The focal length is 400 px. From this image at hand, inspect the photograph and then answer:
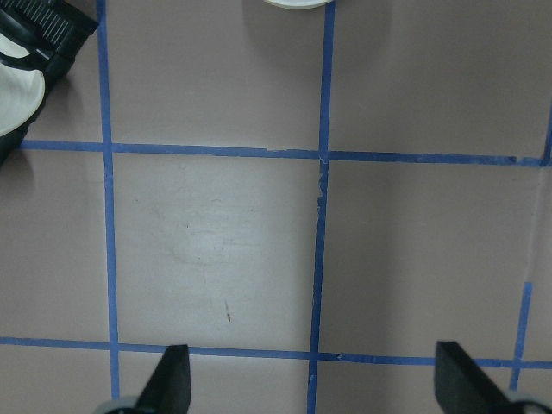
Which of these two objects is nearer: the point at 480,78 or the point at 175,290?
the point at 480,78

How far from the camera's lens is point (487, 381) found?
0.116m

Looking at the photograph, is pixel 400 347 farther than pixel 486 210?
Yes

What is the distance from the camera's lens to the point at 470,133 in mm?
429

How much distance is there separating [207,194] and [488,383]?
0.369 meters

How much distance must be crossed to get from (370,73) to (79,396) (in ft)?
1.694

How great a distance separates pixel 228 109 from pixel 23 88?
206 millimetres

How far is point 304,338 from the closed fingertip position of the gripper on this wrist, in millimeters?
331

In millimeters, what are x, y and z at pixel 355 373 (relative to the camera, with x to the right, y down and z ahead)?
(93, 198, 482)

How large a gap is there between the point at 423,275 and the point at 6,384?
52.8cm

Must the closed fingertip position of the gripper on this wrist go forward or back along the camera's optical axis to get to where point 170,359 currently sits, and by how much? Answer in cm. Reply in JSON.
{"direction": "back", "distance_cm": 2.7}

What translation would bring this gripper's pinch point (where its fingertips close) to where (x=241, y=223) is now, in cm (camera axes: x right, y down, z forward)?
(-5.4, -4.0, 29.4)

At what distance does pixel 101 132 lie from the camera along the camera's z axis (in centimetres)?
44.1

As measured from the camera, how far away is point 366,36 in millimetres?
415

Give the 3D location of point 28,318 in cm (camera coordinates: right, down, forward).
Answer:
(-30.2, 13.3, 48.1)

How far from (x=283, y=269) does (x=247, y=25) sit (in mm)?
268

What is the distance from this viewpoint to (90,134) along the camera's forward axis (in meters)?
0.441

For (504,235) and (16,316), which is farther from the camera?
(16,316)

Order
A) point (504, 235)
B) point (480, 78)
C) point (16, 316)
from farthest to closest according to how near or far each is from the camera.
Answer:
point (16, 316), point (504, 235), point (480, 78)

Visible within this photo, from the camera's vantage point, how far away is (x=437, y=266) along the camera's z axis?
45.6 cm

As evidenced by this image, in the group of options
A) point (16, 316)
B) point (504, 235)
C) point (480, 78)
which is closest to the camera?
point (480, 78)

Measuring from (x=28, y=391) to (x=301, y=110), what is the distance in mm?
480

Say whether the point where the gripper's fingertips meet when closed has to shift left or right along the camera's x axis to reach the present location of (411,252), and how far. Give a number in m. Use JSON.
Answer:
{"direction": "right", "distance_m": 0.139}

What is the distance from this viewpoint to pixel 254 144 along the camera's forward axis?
1.438ft

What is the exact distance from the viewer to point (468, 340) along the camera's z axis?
0.471 metres

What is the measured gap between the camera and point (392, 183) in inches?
17.38

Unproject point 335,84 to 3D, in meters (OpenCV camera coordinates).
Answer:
(0.061, -0.131, 0.425)
